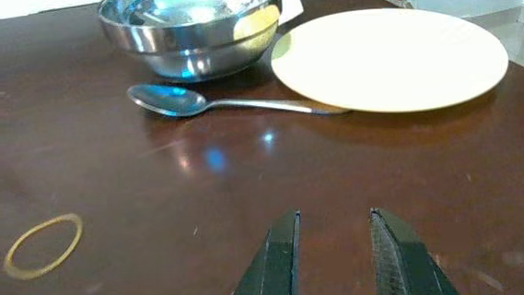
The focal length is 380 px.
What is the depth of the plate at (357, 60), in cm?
34.0
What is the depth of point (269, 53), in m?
0.41
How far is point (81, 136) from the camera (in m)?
0.31
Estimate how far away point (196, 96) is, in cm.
33.9
